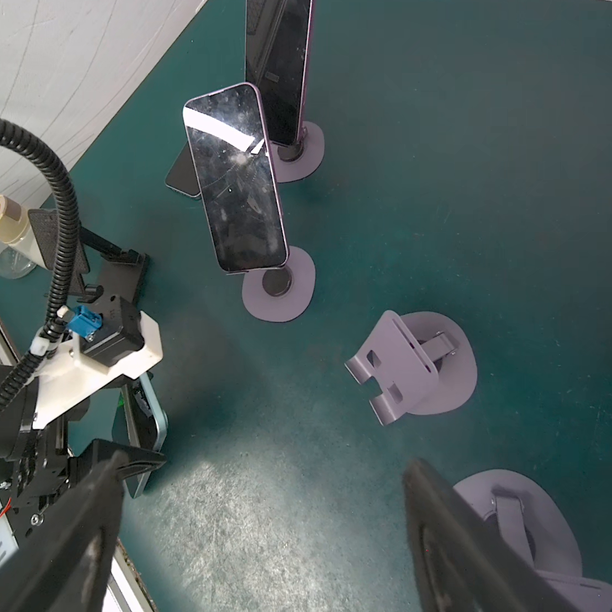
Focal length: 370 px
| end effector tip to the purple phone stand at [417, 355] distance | 19 centimeters |
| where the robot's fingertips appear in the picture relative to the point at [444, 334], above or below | below |
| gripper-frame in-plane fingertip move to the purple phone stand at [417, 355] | right 11 centimeters and down 8 centimeters |
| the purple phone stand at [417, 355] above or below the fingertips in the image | above |
